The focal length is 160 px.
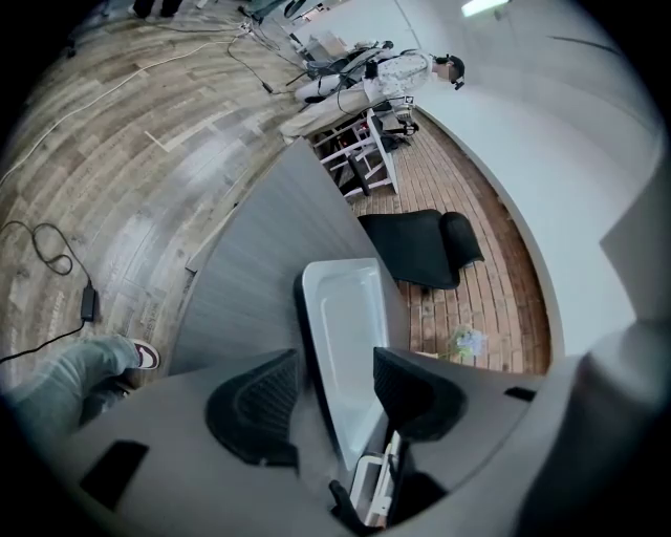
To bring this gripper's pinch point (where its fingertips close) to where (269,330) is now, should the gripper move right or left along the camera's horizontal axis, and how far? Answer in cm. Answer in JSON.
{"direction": "left", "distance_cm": 6.0}

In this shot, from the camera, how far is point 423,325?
684mm

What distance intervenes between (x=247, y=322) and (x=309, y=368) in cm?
8.2

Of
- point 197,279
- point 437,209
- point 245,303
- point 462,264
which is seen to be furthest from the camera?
point 437,209

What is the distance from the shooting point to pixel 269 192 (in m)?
0.126

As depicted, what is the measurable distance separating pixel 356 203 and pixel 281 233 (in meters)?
1.360

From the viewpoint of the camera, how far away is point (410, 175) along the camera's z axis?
3.890 ft

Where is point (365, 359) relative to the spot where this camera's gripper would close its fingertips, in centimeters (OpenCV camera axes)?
(4.0, 9.9, 14.0)

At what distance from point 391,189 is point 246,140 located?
1.164m

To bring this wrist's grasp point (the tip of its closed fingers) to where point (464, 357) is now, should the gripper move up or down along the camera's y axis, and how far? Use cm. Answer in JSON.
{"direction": "down", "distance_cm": 32.2}

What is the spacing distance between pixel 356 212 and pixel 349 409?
1.320 meters

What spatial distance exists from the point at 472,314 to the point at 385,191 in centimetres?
111.8

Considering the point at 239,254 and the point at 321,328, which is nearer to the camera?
the point at 239,254

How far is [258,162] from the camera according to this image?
904mm

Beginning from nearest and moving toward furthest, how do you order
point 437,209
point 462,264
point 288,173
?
1. point 288,173
2. point 462,264
3. point 437,209

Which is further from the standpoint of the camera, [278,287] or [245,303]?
[278,287]

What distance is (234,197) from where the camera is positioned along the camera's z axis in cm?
78.6

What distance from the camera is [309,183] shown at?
0.175 m

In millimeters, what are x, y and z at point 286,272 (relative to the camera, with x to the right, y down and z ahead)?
(-44, 1, 135)

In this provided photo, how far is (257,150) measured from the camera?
2.905ft

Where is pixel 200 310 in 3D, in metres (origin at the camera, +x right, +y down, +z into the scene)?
(-0.079, 0.023, 0.074)

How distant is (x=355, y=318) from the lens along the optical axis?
0.244m

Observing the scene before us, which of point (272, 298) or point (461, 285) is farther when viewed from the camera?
point (461, 285)

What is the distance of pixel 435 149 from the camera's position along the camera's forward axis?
46.43 inches

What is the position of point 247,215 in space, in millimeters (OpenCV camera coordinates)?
(-67, -42, 107)

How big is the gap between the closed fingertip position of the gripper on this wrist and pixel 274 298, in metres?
0.067

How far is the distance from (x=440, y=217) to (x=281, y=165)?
0.932 meters
